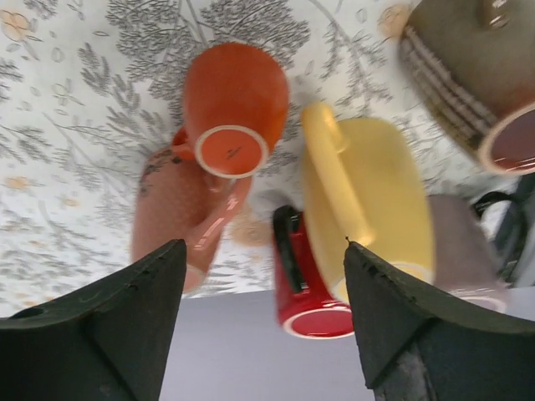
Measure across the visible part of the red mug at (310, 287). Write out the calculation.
Physical size: about 10.3 cm
Endpoints: (304, 220), (316, 338)
Apparent size = sqrt((316 - 304)^2 + (338 - 220)^2) = 119 px
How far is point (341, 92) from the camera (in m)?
0.223
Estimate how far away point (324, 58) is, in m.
0.206
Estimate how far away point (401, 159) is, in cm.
22.2
